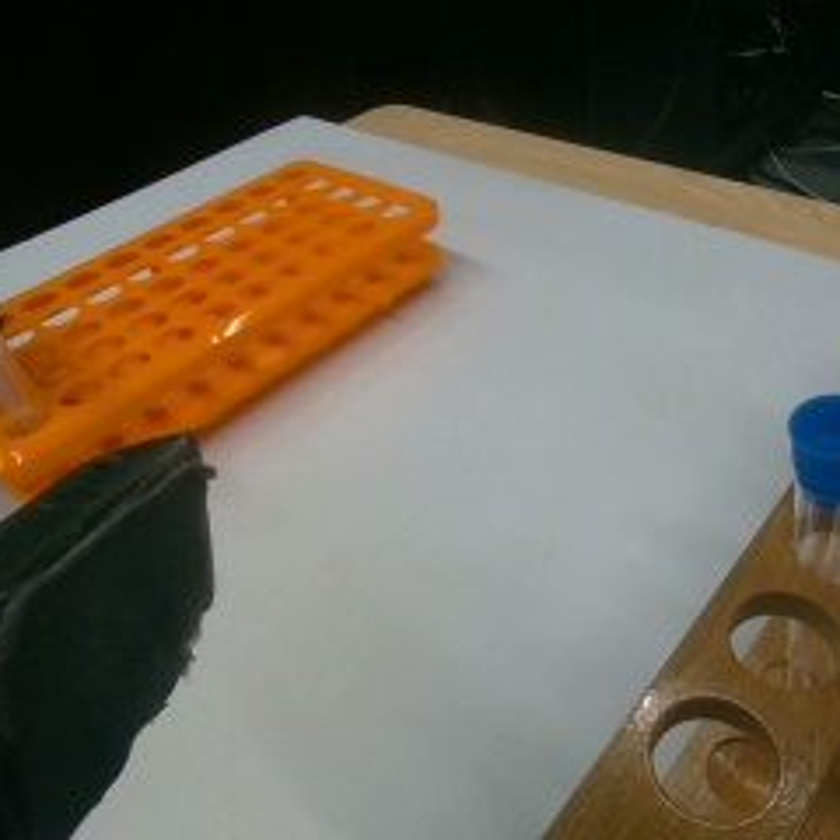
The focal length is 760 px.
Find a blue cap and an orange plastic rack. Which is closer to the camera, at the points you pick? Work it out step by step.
Blue cap: pixel (831, 421), depth ≈ 14.5 cm
Orange plastic rack: pixel (162, 330), depth ≈ 33.8 cm
Comparison: 14.5 < 33.8
Closer to the camera: blue cap
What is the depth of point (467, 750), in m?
0.229
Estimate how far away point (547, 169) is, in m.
0.569
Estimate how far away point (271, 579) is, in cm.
28.7
